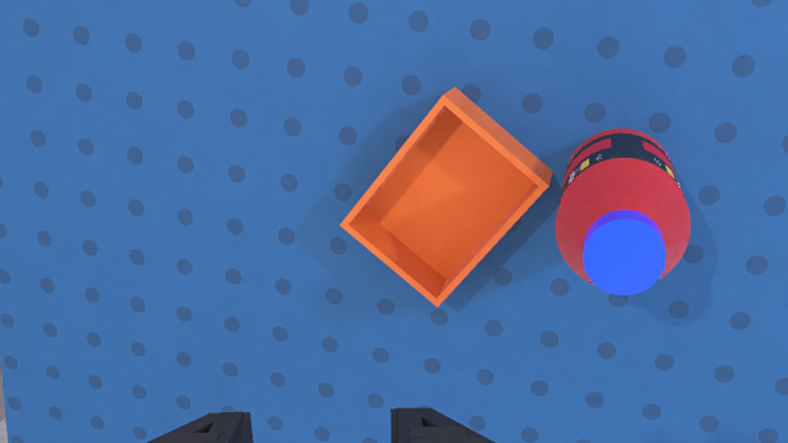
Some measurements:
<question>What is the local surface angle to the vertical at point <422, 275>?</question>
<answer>0°.</answer>
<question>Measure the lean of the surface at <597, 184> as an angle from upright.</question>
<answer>30°.</answer>
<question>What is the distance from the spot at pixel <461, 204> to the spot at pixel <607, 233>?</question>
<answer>14.6 cm.</answer>
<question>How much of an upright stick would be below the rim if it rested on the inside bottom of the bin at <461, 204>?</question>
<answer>3.0 cm.</answer>
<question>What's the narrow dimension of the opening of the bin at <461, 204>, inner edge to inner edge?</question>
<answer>6.0 cm.</answer>
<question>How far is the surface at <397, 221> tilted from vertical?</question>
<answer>90°.</answer>
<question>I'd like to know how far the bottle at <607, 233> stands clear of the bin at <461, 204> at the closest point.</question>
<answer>0.6 cm.</answer>
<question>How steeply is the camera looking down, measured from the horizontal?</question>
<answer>69°.</answer>
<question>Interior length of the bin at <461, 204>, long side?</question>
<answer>8.1 cm.</answer>
